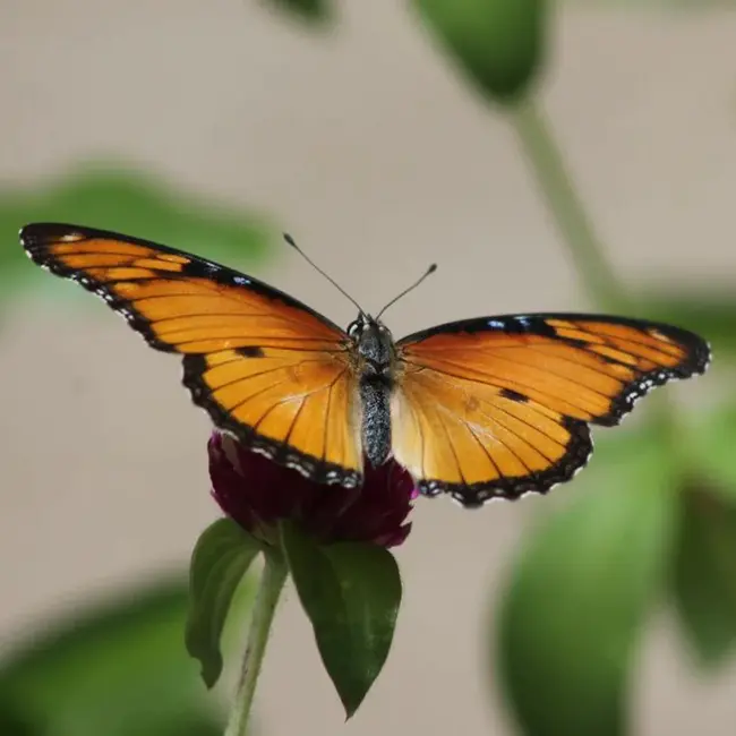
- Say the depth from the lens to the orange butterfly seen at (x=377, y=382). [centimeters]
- about 20.5 cm
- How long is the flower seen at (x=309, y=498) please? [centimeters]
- about 2.1 cm
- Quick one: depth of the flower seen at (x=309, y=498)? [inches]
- about 7.3 in
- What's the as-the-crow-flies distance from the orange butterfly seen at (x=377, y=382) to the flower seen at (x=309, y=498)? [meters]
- about 0.024 m
